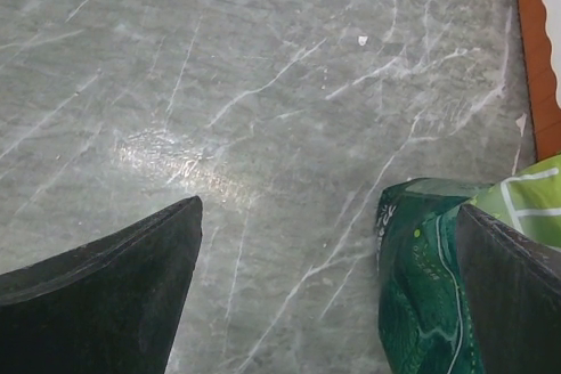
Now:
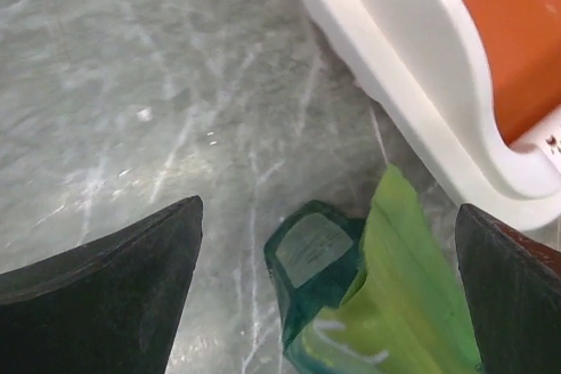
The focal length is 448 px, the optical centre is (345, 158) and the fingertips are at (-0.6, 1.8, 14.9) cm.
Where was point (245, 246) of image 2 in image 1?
[370, 180]
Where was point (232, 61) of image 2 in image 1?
[441, 47]
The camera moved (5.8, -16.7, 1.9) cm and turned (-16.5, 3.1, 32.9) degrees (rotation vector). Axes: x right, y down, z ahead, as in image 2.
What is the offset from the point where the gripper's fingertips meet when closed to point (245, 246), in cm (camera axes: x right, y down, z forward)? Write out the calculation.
In image 1: (370, 180)
Lens distortion: small
Without the rotation = (370, 180) rotated by (16.5, -3.1, -32.9) degrees = (318, 45)
Shift in y = 45 − 246 = -201 px
Pixels from centre = 45 − 158 = -113 px
Depth = (focal length × move down − pixels from centre × move ahead) ÷ shift = (448 × (-16.7) − (-113) × 1.9) ÷ (-201) = (-7481.6 − (-214.7)) ÷ (-201) = -7266.9 ÷ (-201) = 36.2 cm
Right of the camera = (x − centre x) × depth ÷ focal length = (245 − 345) × 36.2 ÷ 448 = -8.1 cm
Down from the camera = (y − centre y) × depth ÷ focal length = (246 − 158) × 36.2 ÷ 448 = 7.1 cm
From the fingertips = (right, down, depth) − fingertips = (-8.1, 7.1, 36.2) − (-0.6, 1.8, 14.9) = (-7.5, 5.3, 21.3) cm
Between the fingers? no
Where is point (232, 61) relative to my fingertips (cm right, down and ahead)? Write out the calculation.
In image 1: (441, 47)
Lens distortion: small
Without the rotation = (441, 47) rotated by (16.5, -3.1, -32.9) degrees = (304, -131)
Shift in y = -131 − 61 = -192 px
Pixels from centre = -131 − 158 = -289 px
Depth = (focal length × move down − pixels from centre × move ahead) ÷ shift = (448 × (-16.7) − (-289) × 1.9) ÷ (-192) = (-7481.6 − (-549.1)) ÷ (-192) = -6932.5 ÷ (-192) = 36.1 cm
Right of the camera = (x − centre x) × depth ÷ focal length = (232 − 345) × 36.1 ÷ 448 = -9.1 cm
Down from the camera = (y − centre y) × depth ÷ focal length = (61 − 158) × 36.1 ÷ 448 = -7.8 cm
From the fingertips = (right, down, depth) − fingertips = (-9.1, -7.8, 36.1) − (-0.6, 1.8, 14.9) = (-8.5, -9.6, 21.2) cm
Between the fingers? no
